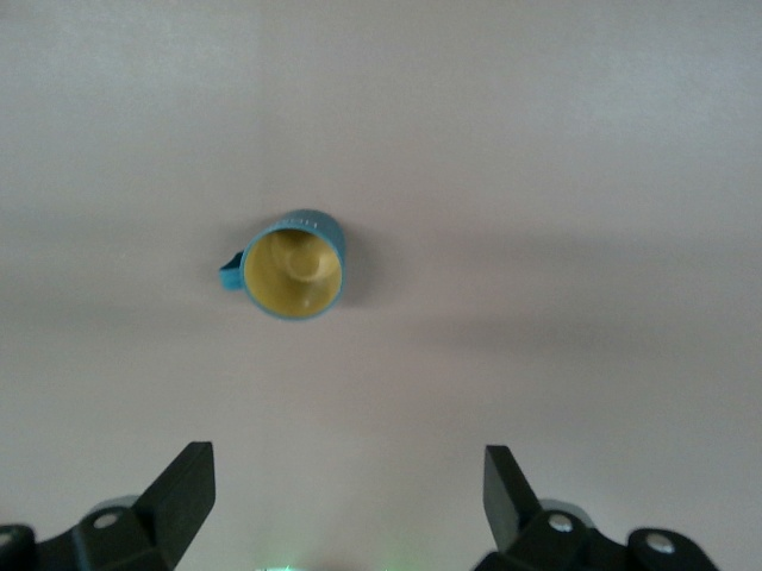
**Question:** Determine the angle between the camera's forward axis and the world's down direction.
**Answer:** approx. 18 degrees

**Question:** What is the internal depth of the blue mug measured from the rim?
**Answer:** approx. 3.6 in

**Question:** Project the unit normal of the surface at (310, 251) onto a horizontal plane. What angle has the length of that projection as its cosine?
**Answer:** approx. 89 degrees

